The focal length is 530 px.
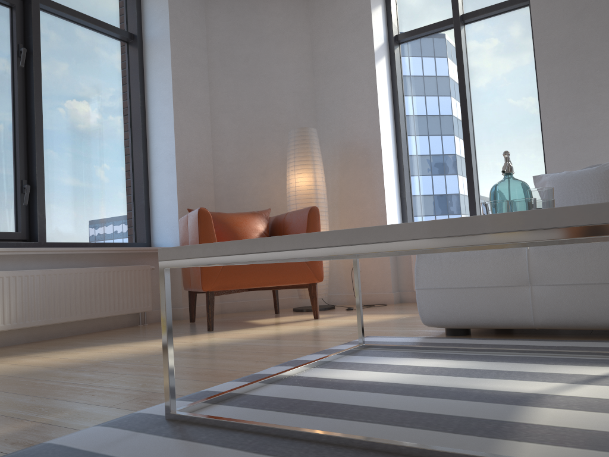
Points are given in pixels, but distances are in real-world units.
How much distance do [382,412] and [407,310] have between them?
2.71 metres

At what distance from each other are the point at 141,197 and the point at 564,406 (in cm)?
392

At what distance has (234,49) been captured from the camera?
4.90 metres

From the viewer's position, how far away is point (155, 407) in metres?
1.46

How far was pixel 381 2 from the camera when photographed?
494 centimetres

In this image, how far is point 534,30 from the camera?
398 centimetres

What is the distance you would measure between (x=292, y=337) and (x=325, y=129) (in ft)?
8.59

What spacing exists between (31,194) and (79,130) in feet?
2.34

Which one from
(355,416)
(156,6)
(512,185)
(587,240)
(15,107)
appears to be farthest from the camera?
(156,6)

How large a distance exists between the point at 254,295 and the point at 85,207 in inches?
63.0

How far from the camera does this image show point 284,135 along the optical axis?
4937 mm

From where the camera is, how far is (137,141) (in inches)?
180

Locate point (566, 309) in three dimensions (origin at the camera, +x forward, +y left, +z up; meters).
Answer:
(2.16, -1.07, -0.33)

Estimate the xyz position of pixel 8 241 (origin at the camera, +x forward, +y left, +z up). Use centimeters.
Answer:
(362, 203, -9)

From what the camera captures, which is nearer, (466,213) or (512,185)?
(512,185)

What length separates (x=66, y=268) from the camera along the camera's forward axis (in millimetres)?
3644

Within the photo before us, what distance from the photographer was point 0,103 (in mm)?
3682

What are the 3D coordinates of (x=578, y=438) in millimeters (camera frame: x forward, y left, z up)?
(1019, -529, -405)

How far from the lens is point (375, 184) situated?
466cm

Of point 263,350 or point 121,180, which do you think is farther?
point 121,180

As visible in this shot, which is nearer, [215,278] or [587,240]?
[587,240]

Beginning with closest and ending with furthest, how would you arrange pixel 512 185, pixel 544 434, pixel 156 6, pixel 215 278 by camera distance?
pixel 544 434
pixel 512 185
pixel 215 278
pixel 156 6

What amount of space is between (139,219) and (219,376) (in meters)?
2.93
